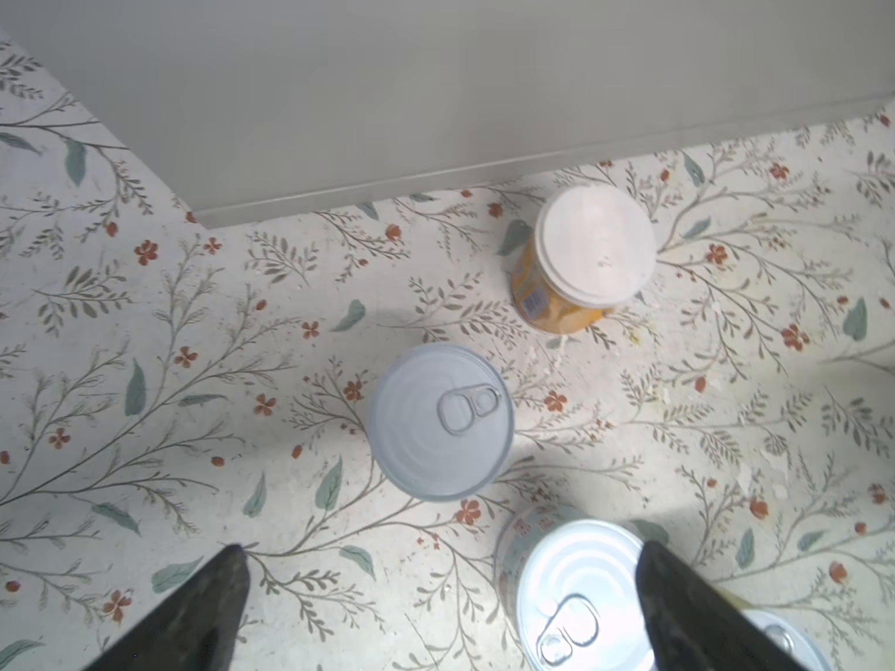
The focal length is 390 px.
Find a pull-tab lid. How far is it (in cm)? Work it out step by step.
Location: (441, 407)
Edges: (373, 398), (509, 447)
Apparent span = sqrt((509 - 373)**2 + (447 - 398)**2) = 145 px
Real span ~ 7.3 cm
Distance from the camera = focal length * real span / apparent span = 390 * 7.3 / 145 = 19.6 cm
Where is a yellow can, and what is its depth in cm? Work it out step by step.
Location: (588, 257)
Edges: (530, 237), (641, 286)
Apparent span = sqrt((641 - 530)**2 + (286 - 237)**2) = 121 px
Real span ~ 6.3 cm
Distance from the camera = focal length * real span / apparent span = 390 * 6.3 / 121 = 20.3 cm
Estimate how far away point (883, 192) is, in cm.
30.6
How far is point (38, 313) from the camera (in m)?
0.265
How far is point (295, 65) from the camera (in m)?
0.180
